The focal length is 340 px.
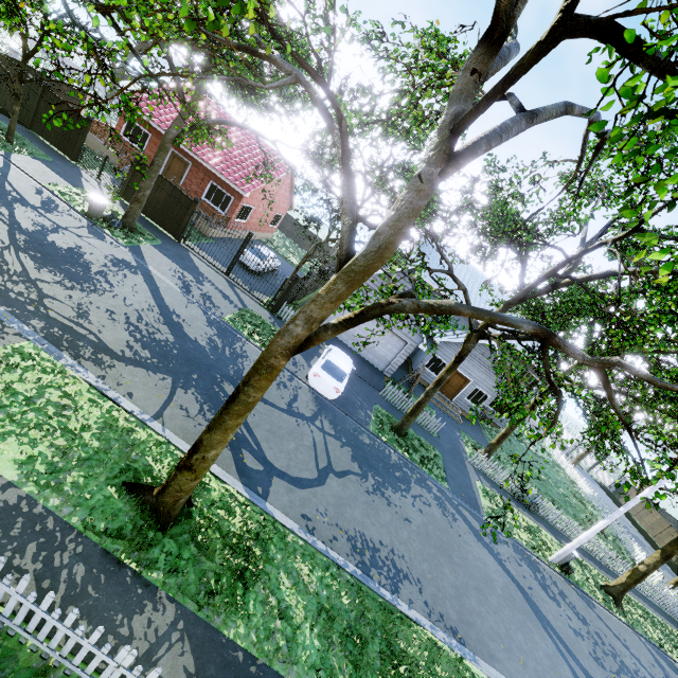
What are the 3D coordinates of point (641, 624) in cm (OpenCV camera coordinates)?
(1508, 1424, 1691)

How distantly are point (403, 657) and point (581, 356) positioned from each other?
7809 mm

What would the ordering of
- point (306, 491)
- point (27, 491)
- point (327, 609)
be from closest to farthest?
point (27, 491), point (327, 609), point (306, 491)

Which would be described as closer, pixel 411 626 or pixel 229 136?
pixel 411 626

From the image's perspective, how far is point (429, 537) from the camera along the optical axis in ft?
39.3

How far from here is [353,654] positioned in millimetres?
7121

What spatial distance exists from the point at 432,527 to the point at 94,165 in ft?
85.9

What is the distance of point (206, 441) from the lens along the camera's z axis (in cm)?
614

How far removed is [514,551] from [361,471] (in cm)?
852

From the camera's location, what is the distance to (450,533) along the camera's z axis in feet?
42.7

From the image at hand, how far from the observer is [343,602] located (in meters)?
7.97

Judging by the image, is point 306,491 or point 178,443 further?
point 306,491

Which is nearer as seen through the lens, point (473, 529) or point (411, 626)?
point (411, 626)

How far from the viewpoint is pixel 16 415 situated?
22.2 ft

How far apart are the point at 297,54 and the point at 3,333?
904 cm

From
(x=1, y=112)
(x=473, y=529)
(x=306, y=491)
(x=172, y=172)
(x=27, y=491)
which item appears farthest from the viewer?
(x=172, y=172)

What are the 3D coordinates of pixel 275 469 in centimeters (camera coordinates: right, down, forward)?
(-187, 387, 1004)

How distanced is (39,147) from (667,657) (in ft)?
131

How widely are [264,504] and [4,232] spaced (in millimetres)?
11970

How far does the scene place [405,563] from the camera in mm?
10273

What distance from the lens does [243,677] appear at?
18.6 feet

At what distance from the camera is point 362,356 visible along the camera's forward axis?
21094mm

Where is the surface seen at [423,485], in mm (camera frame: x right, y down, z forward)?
(3630, 6323, 14609)
